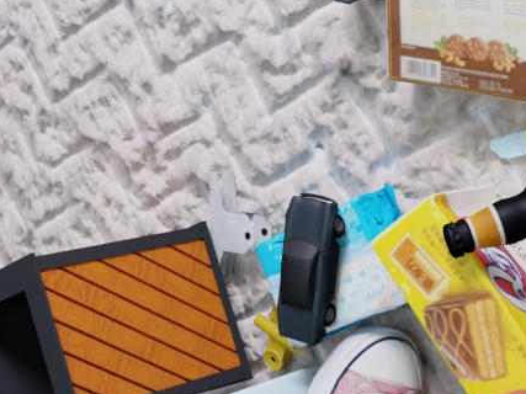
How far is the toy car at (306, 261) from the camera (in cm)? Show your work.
Endpoints: (317, 194), (301, 344)
Real size ≈ 11.2 cm
Size in the image = sqrt((317 - 301)^2 + (344 - 194)^2) = 151 px
Focal length ≈ 1130 px
Distance = focal length * real size / size in the image = 1130 * 11.2 / 151 = 83.8 cm
